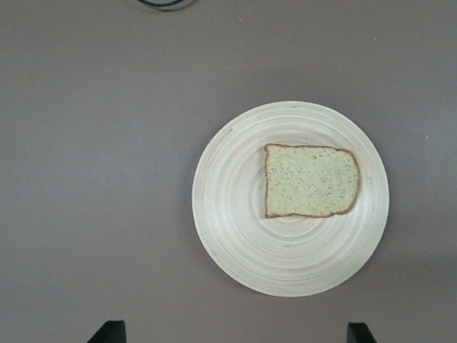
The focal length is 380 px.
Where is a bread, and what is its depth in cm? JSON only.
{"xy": [311, 180], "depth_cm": 57.8}
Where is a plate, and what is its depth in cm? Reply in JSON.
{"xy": [290, 256], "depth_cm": 60.3}
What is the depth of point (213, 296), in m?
0.63
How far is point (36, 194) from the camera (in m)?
0.63
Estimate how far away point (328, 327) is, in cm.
62.4
